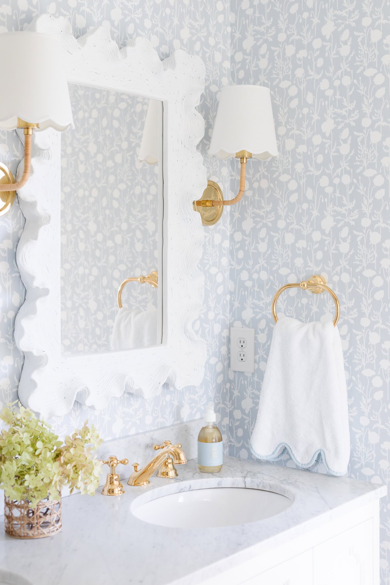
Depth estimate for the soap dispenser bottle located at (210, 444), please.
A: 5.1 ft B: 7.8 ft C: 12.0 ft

B

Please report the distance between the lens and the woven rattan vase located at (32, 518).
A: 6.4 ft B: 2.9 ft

A

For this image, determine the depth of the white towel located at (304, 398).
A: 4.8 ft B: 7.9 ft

B

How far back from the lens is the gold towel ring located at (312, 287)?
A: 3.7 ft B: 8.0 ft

B

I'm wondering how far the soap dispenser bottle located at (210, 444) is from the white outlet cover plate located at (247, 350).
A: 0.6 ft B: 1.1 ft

B

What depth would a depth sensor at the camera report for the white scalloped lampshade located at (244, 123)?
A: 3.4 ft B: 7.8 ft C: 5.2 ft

B

